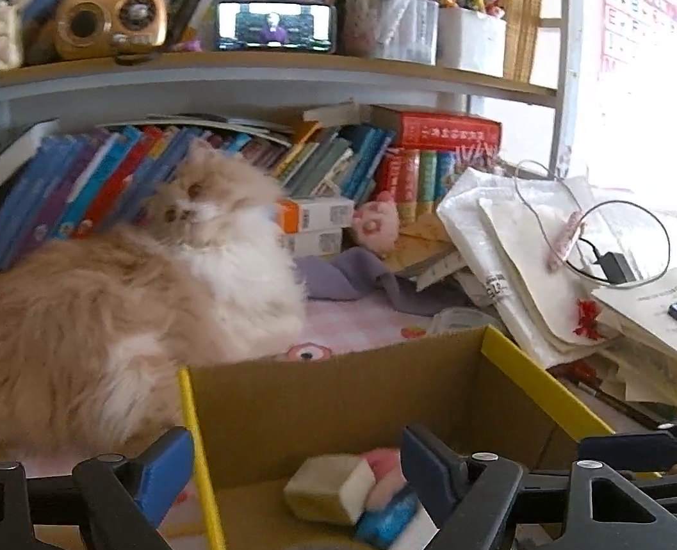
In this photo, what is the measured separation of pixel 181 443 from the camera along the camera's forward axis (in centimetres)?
12.1

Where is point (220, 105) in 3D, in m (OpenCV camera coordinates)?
(-0.198, -0.296, 0.776)

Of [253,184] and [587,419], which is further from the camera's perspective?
[253,184]

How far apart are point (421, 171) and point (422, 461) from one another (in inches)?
28.77

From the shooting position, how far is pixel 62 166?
568mm

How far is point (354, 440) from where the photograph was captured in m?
0.355

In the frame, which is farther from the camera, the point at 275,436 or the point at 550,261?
the point at 550,261

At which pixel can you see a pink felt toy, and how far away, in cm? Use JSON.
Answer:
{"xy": [385, 470], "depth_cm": 31.4}

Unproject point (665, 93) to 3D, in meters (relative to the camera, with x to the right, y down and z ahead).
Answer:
(1.072, -0.613, 1.215)

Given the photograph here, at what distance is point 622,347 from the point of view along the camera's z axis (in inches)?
19.45

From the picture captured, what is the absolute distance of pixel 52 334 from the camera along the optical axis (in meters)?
0.341

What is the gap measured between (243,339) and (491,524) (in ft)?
1.391

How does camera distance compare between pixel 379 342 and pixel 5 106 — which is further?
pixel 5 106

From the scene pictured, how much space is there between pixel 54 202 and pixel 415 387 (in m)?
0.539

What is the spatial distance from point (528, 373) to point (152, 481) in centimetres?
28.2

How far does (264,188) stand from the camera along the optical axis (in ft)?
1.685

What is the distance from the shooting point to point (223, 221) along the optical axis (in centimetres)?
49.6

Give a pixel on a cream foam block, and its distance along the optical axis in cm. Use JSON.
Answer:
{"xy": [330, 489], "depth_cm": 28.7}

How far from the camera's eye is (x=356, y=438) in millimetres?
355
